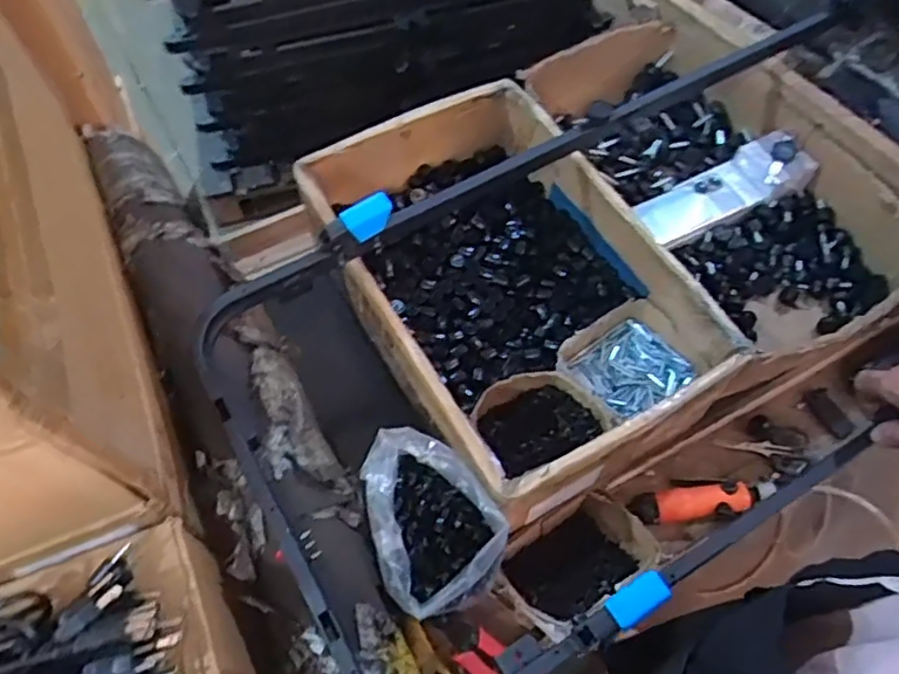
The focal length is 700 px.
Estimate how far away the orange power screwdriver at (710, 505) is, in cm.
89.6
